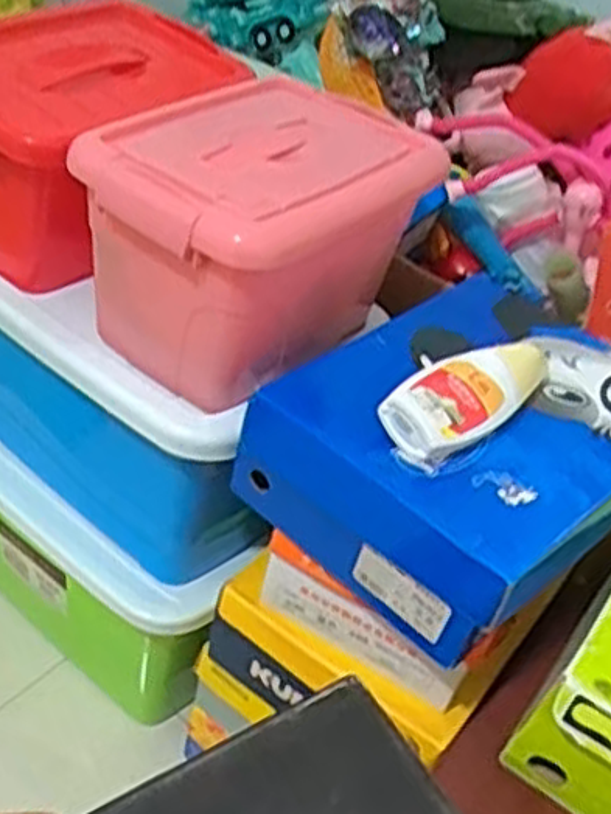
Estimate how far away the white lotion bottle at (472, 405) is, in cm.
61.3
